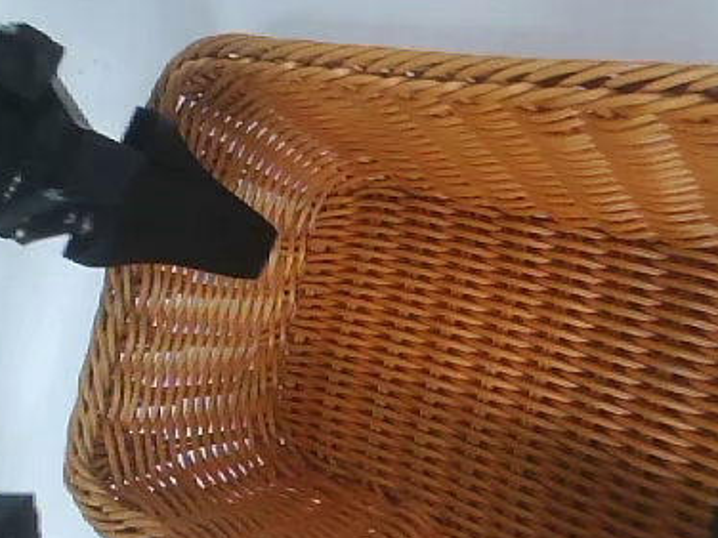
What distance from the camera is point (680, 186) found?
0.28 meters

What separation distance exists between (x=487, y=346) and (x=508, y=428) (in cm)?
3.1

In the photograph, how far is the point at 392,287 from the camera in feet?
1.26

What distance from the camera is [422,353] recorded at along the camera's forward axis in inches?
14.60

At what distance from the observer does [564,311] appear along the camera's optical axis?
0.34 metres

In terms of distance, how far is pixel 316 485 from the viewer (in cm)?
38.3

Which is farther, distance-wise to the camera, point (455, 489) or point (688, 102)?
point (455, 489)

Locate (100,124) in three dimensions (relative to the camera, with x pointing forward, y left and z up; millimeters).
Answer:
(523, 136, 76)

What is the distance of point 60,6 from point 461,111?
346 millimetres

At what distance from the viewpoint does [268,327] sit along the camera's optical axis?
1.342 feet

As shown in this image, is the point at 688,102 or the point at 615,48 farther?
the point at 615,48

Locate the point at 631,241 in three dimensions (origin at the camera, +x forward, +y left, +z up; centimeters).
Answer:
(33.0, -9.2, 0.9)

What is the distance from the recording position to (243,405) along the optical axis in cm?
40.7

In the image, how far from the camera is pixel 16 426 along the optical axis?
526 millimetres

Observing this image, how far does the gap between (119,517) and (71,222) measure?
10.7 centimetres

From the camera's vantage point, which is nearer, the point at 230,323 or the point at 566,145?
the point at 566,145

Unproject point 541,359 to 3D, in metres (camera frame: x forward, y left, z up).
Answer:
(0.340, -0.064, -0.032)

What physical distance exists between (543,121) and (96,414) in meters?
0.19

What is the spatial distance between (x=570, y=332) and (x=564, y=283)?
1.8 centimetres

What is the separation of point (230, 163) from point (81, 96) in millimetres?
200

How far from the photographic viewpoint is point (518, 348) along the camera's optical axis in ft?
1.14
